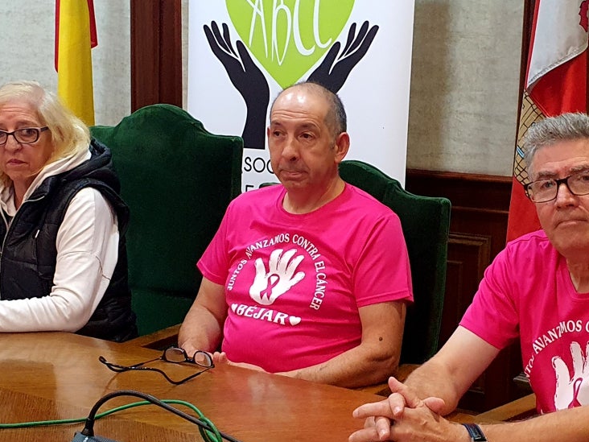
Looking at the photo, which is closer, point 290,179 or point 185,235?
point 290,179

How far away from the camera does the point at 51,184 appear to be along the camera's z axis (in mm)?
2333

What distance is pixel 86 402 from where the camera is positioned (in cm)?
163

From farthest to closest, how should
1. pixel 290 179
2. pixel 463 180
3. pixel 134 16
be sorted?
pixel 134 16
pixel 463 180
pixel 290 179

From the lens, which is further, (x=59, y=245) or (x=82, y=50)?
(x=82, y=50)

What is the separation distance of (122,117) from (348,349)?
83.9 inches

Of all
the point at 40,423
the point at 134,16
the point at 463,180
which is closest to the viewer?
the point at 40,423

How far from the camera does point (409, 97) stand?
334cm

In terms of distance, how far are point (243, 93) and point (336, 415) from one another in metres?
1.83

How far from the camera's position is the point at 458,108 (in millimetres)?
3340

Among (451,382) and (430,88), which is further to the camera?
(430,88)

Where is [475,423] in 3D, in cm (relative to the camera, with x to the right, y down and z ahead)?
(27, 31, 151)

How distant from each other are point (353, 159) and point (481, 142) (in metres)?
0.47

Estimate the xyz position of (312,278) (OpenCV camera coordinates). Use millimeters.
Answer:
(41, 132, 2264)

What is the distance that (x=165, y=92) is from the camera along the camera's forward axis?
3.93 m

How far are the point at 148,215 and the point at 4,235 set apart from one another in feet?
1.77

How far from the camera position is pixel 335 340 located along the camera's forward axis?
2253 millimetres

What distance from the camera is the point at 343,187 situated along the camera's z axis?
236 cm

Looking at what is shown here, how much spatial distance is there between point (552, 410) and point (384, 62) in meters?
1.49

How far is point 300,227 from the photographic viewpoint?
232 cm

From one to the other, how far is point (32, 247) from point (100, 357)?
0.53 m

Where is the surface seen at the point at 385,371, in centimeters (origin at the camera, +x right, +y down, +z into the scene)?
(20, 33, 217)

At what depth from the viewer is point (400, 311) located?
7.27 feet
